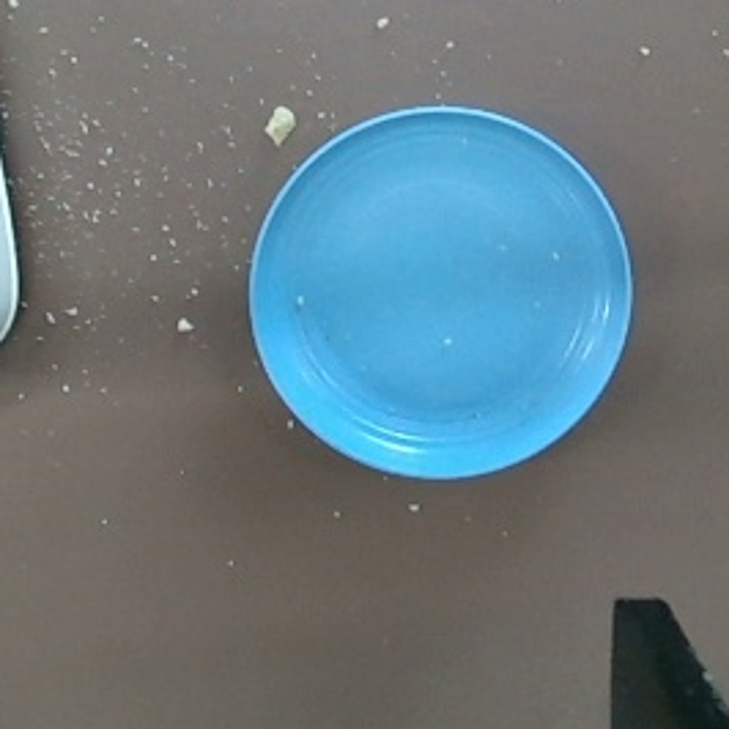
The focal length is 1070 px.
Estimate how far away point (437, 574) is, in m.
0.601
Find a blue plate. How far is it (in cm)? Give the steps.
Pixel: (445, 261)
Edges: (254, 276), (628, 308)
Apparent span = √((628 − 254)² + (308 − 276)²) = 375 px
Real span ≈ 19.5 cm
Depth = focal length × real span ÷ apparent span = 1070 × 19.5 ÷ 375 = 55.6 cm
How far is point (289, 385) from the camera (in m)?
0.562
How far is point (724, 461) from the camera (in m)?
0.586
